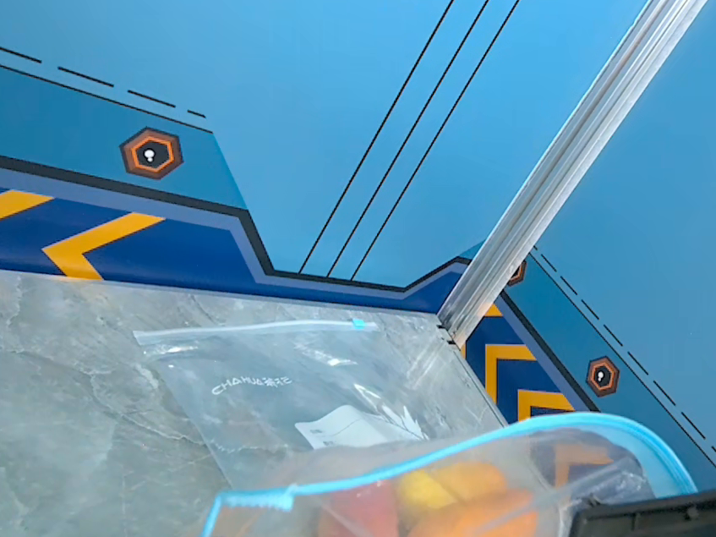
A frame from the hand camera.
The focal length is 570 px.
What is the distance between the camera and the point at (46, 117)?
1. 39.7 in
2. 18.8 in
2

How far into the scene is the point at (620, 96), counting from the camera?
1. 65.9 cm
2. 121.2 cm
1

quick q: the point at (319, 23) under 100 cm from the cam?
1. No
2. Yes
2

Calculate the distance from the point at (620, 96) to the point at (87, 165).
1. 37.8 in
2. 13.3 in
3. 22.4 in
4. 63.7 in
3

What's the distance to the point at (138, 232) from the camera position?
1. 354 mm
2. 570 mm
2

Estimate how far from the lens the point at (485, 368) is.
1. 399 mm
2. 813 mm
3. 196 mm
2

